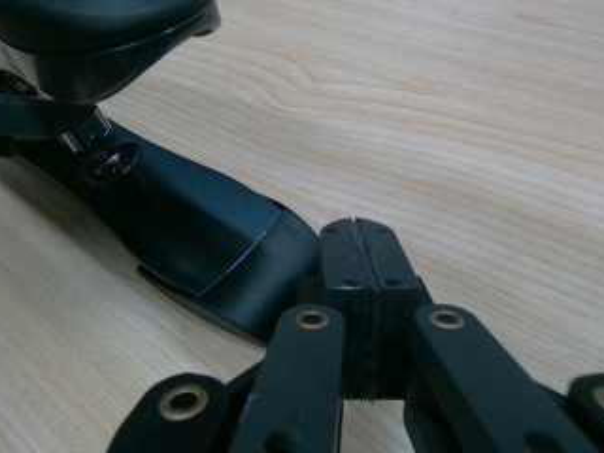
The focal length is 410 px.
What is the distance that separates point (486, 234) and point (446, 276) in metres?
0.024

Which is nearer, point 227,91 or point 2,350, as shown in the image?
point 2,350

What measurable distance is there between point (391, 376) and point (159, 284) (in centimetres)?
9.9

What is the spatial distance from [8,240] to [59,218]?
0.022m

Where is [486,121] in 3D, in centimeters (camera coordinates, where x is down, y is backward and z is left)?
(-4.8, -18.4, -8.5)

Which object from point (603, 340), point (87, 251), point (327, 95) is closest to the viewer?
point (603, 340)

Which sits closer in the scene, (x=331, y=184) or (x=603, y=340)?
(x=603, y=340)

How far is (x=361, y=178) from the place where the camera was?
17.5 cm

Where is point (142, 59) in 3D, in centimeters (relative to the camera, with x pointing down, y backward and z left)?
(-2.9, -7.1, 2.7)

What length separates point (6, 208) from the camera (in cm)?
19.7

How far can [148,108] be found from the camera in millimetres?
232

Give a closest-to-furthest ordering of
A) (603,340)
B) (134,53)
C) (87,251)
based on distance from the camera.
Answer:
(134,53)
(603,340)
(87,251)

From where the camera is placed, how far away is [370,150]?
0.184 meters

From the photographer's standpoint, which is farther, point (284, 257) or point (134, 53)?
point (284, 257)

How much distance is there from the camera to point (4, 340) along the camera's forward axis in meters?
0.151

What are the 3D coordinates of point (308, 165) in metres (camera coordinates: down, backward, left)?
(-0.028, -0.185, -0.003)

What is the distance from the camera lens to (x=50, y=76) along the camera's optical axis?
8.2 cm

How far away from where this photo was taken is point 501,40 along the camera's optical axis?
0.729 ft

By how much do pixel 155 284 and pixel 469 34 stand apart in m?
0.214

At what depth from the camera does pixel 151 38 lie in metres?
0.070

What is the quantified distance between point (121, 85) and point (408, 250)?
0.355ft

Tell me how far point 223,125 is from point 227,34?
3.79 inches

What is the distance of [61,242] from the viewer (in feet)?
0.583
